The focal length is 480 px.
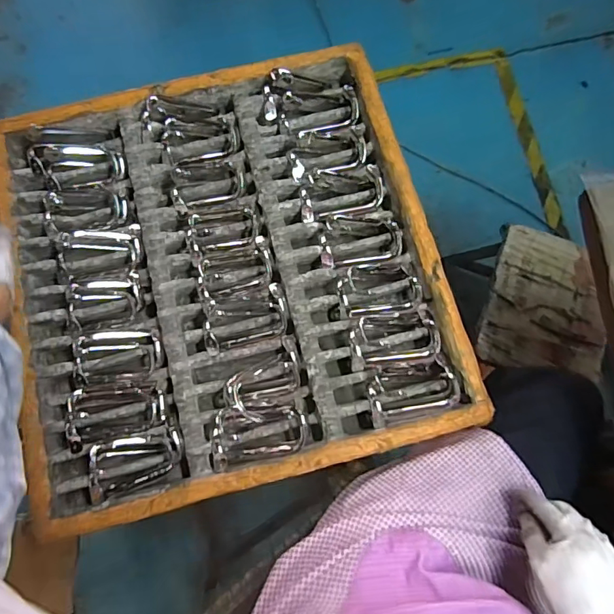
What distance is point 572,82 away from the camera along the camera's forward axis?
5.017 feet

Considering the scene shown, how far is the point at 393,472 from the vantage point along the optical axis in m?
0.59

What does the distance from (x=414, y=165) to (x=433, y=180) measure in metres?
0.07

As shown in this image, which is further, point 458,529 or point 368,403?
point 368,403

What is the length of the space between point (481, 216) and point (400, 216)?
850 mm

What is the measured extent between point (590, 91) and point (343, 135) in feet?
4.12

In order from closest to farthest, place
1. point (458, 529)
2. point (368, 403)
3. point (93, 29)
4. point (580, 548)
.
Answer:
point (580, 548) → point (458, 529) → point (368, 403) → point (93, 29)

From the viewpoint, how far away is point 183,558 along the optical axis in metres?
1.20

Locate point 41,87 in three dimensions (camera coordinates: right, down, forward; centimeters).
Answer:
(-84.4, -69.7, 141.6)

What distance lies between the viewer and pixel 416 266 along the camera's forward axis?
66.1 centimetres

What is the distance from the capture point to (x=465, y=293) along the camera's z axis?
1352mm

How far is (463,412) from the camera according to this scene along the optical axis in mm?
606

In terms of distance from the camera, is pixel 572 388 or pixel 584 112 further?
pixel 584 112

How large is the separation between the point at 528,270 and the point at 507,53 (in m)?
0.97

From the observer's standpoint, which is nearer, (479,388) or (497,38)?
(479,388)

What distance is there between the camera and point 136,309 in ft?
2.02

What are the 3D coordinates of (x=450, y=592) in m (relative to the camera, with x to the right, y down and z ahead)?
(0.130, 0.261, 0.479)

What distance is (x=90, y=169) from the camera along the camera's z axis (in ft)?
2.16

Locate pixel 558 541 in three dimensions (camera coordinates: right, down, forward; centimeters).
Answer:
(22.4, 20.8, 46.9)

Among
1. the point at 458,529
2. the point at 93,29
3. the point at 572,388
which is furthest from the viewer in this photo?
the point at 93,29

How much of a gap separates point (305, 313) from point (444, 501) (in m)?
0.26

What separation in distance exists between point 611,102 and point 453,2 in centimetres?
58.9

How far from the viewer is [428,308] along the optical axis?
0.66 meters
